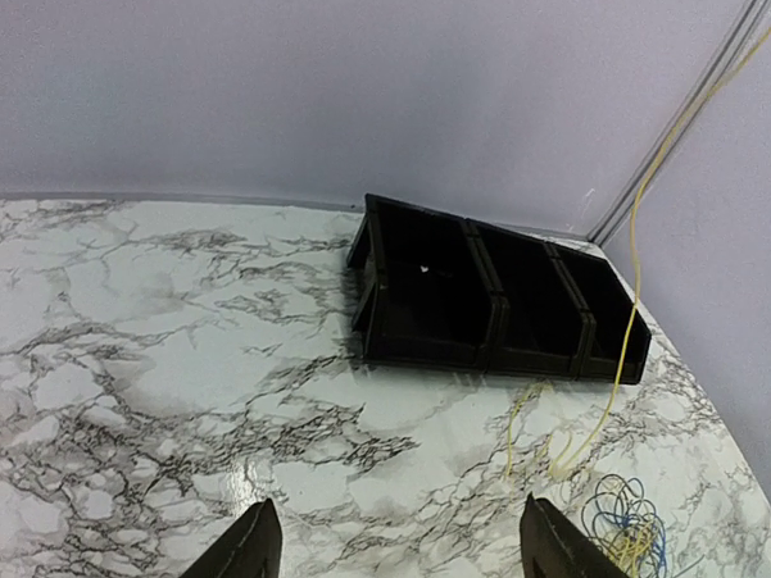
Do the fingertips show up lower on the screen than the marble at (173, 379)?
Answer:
Yes.
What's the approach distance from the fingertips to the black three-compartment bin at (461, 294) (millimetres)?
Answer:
365mm forward.
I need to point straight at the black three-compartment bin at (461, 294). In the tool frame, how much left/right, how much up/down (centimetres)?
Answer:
The gripper should go 6.7cm to the right and 10.2cm down.
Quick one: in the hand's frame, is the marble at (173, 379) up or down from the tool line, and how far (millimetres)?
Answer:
The up/down offset of the marble at (173, 379) from the tool axis, in gripper coordinates, is 99mm down.
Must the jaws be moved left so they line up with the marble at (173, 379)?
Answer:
Yes.
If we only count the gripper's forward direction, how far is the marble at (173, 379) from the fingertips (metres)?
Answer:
0.191m more.
